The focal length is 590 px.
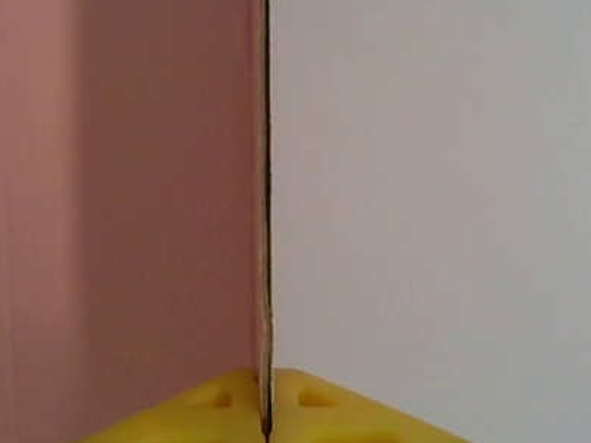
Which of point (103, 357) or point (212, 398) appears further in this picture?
point (103, 357)

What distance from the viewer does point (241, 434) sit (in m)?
0.072

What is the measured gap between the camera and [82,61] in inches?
4.53

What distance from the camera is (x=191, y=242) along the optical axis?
0.115m

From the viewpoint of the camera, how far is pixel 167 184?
11.4 cm

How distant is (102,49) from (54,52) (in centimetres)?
1.1

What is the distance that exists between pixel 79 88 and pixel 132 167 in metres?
0.020

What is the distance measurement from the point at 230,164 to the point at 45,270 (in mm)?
47

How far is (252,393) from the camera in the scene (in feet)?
0.275

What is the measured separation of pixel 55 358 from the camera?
0.405ft

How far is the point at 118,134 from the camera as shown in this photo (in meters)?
0.115

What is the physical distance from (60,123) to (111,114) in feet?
0.039

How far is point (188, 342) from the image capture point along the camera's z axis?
117mm

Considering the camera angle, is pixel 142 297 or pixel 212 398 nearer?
pixel 212 398

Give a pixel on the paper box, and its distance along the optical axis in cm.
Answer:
(48, 188), 12.0 cm

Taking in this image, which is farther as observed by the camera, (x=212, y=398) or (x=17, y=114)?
(x=17, y=114)

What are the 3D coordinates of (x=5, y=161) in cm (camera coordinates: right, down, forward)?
(-6.2, -1.3, 12.1)

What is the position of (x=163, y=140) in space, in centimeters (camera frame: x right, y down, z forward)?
(-2.6, -1.6, 11.4)
